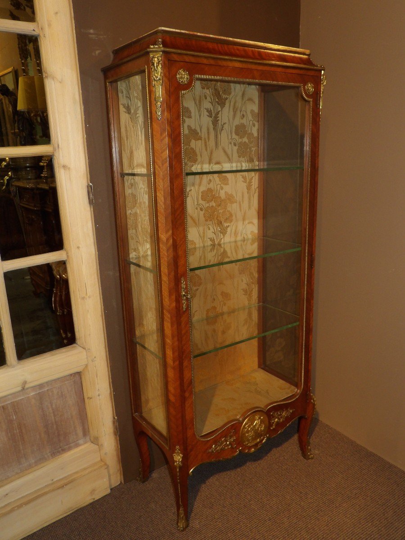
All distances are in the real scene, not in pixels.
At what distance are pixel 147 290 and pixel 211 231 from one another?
1.21ft

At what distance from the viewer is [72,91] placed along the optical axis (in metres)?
1.59

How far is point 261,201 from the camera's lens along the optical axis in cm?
189

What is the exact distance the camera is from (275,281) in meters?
1.93

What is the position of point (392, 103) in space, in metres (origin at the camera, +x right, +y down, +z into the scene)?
(0.80, -0.70, 1.82)

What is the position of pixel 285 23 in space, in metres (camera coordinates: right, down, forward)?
(0.41, -1.20, 2.09)

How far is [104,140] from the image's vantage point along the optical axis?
1688mm

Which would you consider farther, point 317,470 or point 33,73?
point 317,470

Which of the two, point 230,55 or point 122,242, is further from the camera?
point 122,242

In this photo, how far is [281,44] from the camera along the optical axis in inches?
81.8

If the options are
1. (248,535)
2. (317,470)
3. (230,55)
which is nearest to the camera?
(230,55)

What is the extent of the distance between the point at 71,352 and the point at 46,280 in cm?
32

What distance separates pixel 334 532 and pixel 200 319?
3.32 ft

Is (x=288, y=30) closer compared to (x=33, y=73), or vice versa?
(x=33, y=73)

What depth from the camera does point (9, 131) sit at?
154 cm

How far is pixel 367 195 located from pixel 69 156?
1.31 meters

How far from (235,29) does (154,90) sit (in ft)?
2.76

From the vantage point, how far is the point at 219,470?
2092mm

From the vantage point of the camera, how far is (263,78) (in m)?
1.55

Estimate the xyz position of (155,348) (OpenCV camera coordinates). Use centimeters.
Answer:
(-19, 31, 170)

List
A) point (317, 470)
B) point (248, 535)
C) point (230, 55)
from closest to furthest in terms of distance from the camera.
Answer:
point (230, 55) → point (248, 535) → point (317, 470)

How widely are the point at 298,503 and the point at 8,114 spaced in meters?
1.96

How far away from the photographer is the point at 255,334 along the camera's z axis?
1920 millimetres
